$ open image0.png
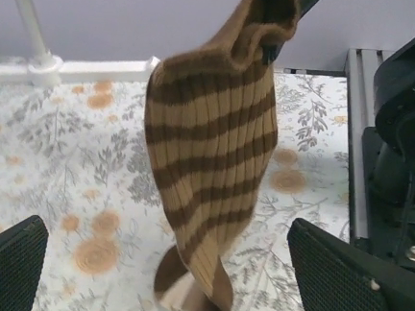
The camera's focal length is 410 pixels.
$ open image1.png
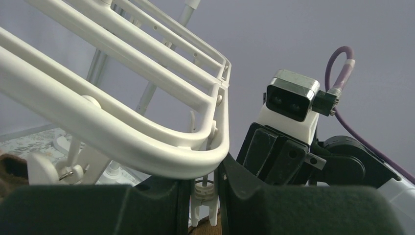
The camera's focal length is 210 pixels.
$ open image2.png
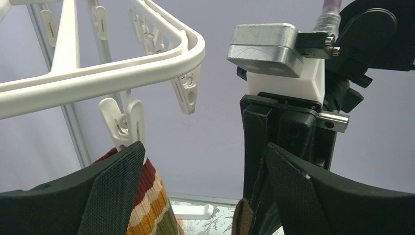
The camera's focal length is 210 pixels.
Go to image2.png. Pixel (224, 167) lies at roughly 24 inches from the camera.
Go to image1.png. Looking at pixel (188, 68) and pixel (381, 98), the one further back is pixel (381, 98).
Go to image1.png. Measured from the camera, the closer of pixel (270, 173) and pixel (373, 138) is pixel (270, 173).
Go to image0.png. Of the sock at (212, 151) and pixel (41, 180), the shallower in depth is the sock at (212, 151).
